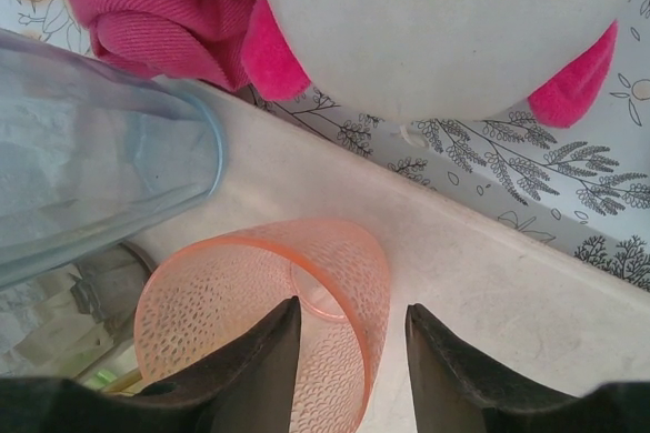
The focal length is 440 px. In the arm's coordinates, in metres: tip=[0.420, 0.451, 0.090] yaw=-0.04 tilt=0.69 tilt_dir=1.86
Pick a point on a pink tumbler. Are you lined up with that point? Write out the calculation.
Pink tumbler: pixel (222, 312)
Spot straight below the gripper: (386, 269)
Error right in the image ≈ -0.055 m
Error up in the image ≈ -0.008 m
Image right, in the arm's axes = (cos(yaw), sin(yaw)) = (cos(-0.04), sin(-0.04)) = (0.999, -0.040)
Image up, in the arm's axes = (-sin(yaw), cos(yaw)) = (0.040, 0.999)
Move = error right * image right + error up * image up = -0.055 * (0.999, -0.040) + (-0.008) * (0.040, 0.999) = (-0.055, -0.006) m
New position = tip + move = (0.420, 0.451) + (-0.055, -0.006) = (0.365, 0.445) m
Length of the move = sqrt((-0.055)^2 + (-0.006)^2) = 0.055 m
Lined up (within 0.02 m)? 0.055 >= 0.02, so no
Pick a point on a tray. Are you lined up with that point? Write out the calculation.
Tray: pixel (522, 356)
Spot straight below the gripper: (386, 269)
Error right in the image ≈ 0.065 m
Error up in the image ≈ -0.042 m
Image right, in the arm's axes = (cos(yaw), sin(yaw)) = (cos(-0.04), sin(-0.04)) = (0.999, -0.040)
Image up, in the arm's axes = (-sin(yaw), cos(yaw)) = (0.040, 0.999)
Move = error right * image right + error up * image up = 0.065 * (0.999, -0.040) + (-0.042) * (0.040, 0.999) = (0.063, -0.045) m
New position = tip + move = (0.420, 0.451) + (0.063, -0.045) = (0.483, 0.406) m
Length of the move = sqrt(0.063^2 + (-0.045)^2) = 0.077 m
Lined up (within 0.02 m)? 0.077 >= 0.02, so no
